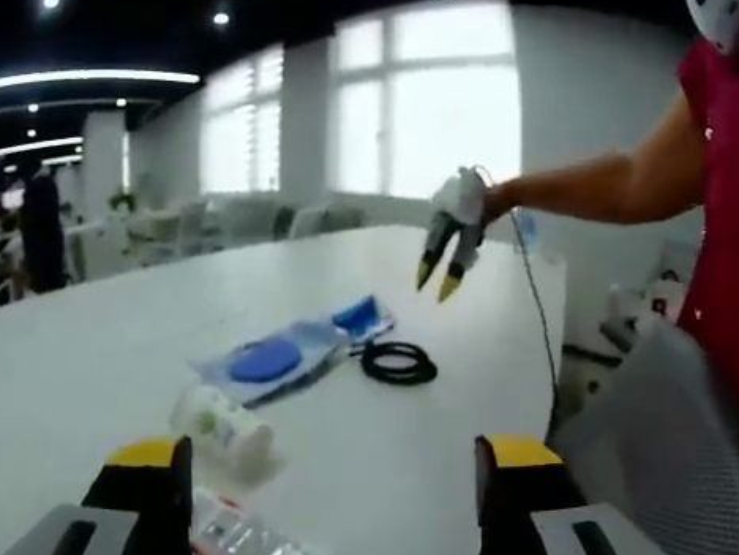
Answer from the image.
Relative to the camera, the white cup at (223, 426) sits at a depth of 10 inches.
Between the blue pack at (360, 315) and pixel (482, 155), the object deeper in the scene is pixel (482, 155).
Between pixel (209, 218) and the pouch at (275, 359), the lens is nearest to the pouch at (275, 359).
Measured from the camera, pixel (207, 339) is 20 inches away.
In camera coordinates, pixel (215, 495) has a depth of 7 inches.
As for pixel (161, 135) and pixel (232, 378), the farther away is pixel (161, 135).
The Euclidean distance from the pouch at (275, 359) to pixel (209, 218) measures 109 inches.
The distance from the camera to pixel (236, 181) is 147 inches.
